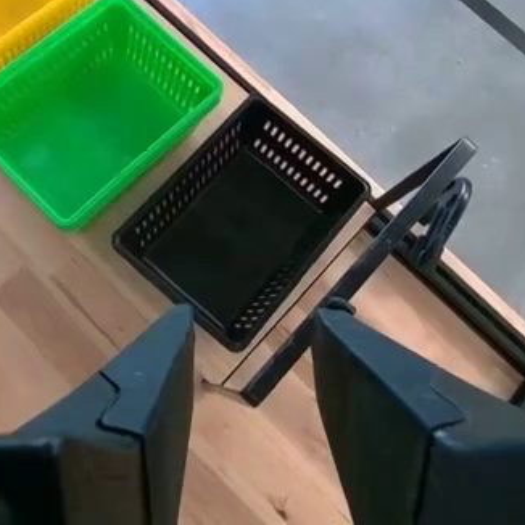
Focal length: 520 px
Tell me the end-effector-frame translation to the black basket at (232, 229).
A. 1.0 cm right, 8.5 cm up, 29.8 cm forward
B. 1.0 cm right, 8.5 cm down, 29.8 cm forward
B
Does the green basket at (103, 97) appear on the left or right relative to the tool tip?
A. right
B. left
B
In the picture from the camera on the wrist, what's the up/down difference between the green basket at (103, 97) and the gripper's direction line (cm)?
1.2 cm up
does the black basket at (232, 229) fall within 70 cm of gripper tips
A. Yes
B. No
A
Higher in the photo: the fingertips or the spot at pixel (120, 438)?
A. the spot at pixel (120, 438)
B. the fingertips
B
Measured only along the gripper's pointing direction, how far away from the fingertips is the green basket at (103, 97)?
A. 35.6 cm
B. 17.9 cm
A
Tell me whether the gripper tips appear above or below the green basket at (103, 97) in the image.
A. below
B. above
A
